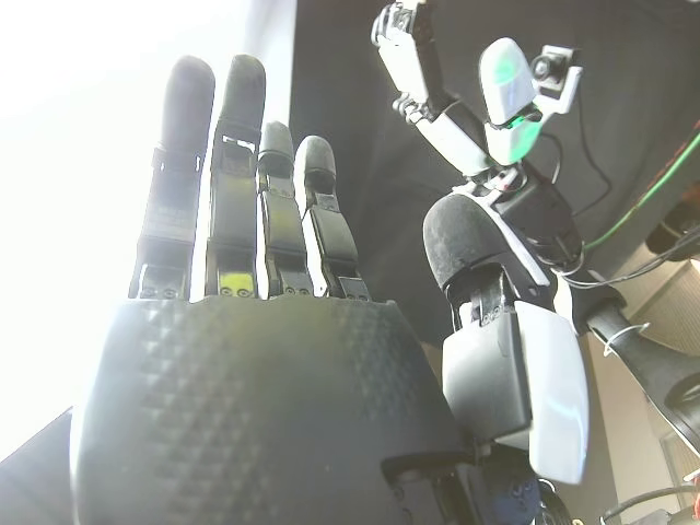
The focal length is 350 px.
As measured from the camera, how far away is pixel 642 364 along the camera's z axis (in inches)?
19.12

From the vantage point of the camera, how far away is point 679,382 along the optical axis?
17.39 inches

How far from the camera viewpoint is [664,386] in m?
0.45
